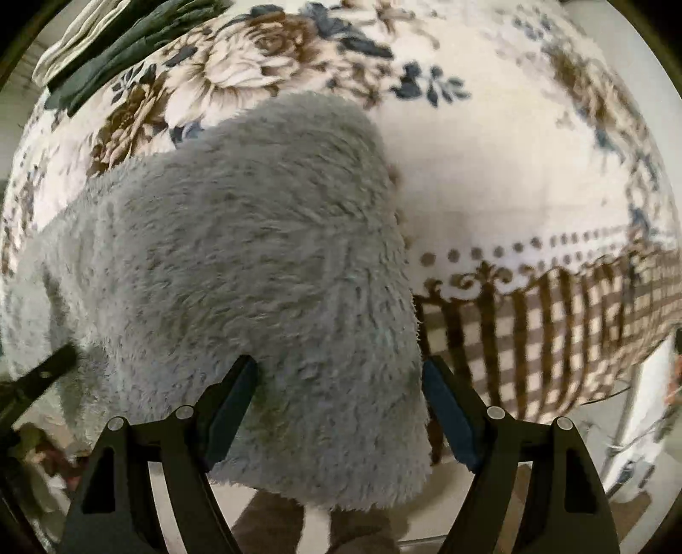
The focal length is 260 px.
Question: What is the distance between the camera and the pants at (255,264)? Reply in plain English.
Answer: Around 10.8 cm.

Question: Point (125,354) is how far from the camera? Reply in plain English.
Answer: 11.1 cm.

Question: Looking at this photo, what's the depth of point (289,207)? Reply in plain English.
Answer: Roughly 10.7 cm from the viewpoint.

